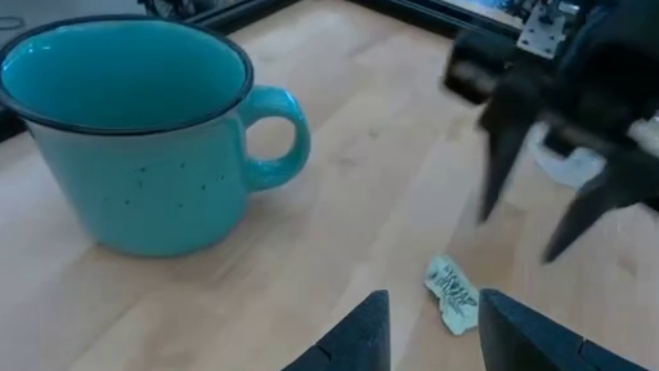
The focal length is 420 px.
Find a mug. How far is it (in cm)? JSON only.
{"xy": [134, 97], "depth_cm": 24.5}
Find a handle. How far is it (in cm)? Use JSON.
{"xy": [270, 102], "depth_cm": 23.7}
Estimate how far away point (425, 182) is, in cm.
34.4
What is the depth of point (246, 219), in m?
0.276
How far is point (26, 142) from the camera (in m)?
0.279
